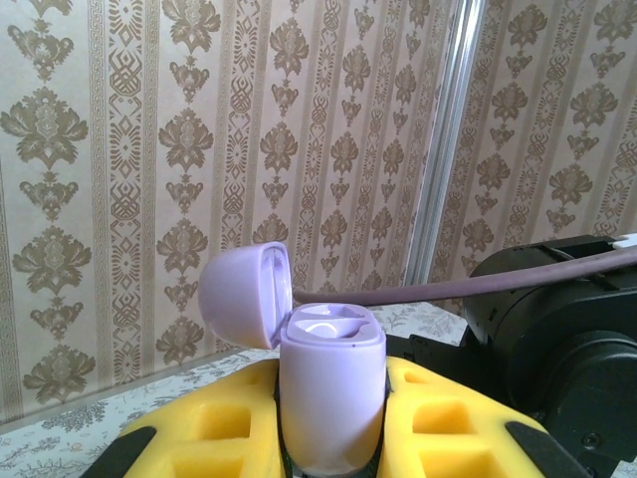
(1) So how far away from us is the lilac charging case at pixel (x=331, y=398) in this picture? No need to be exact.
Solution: about 7cm
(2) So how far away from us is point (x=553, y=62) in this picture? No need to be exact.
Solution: about 69cm
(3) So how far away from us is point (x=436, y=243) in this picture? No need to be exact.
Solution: about 89cm
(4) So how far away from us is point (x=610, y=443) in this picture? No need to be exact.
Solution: about 13cm
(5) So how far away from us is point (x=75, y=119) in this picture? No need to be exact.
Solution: about 38cm
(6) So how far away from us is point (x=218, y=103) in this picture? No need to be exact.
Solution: about 48cm
